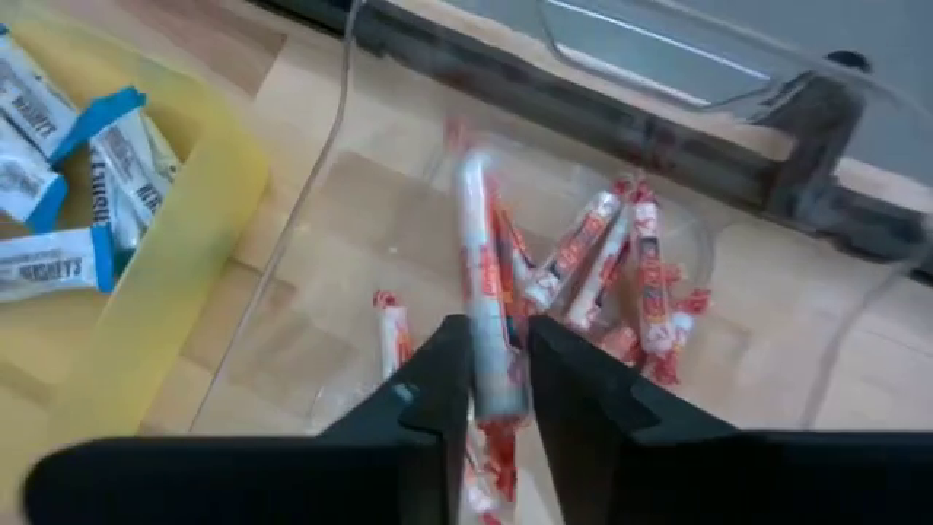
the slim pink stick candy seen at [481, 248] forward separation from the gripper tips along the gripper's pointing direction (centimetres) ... 1.4
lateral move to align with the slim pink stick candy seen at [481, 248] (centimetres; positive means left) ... +0.6
